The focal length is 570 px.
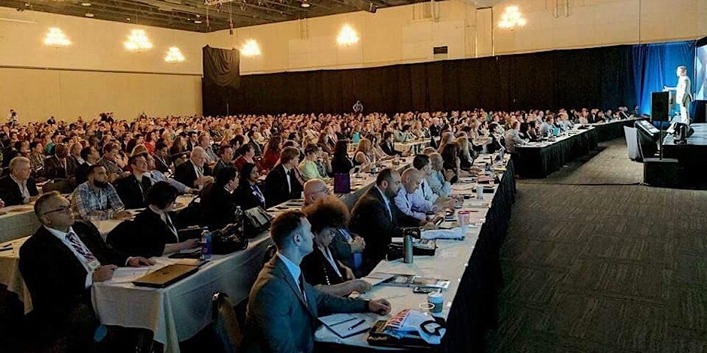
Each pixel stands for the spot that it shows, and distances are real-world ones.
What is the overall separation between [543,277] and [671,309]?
1137 mm

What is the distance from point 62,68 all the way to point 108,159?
15850 millimetres

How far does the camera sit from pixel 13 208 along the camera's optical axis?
5922mm

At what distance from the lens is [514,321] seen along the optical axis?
14.4ft

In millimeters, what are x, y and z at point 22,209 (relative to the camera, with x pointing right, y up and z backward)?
(-3397, -336, -5852)

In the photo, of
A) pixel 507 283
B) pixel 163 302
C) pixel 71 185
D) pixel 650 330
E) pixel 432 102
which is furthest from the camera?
pixel 432 102

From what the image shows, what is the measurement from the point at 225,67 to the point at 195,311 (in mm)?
19449

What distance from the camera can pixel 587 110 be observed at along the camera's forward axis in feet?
67.8

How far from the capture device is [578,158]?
576 inches

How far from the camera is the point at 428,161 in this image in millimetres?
6004

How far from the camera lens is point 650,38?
1897 centimetres

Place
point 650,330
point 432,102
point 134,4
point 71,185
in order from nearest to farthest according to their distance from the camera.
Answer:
point 650,330 < point 71,185 < point 134,4 < point 432,102

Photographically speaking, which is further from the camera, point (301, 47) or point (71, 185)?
point (301, 47)

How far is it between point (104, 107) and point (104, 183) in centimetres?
1994

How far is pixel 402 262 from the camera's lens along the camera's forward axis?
144 inches

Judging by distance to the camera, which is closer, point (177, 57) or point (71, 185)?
point (71, 185)

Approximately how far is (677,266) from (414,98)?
1938 centimetres

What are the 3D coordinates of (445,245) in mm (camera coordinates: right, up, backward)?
(655, -495, -4051)

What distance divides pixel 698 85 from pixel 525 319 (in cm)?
1620

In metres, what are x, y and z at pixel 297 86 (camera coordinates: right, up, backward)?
(-2.65, 4.26, -26.97)

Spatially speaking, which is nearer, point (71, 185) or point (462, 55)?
point (71, 185)

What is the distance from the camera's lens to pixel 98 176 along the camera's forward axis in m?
5.58

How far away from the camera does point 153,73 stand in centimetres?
2566
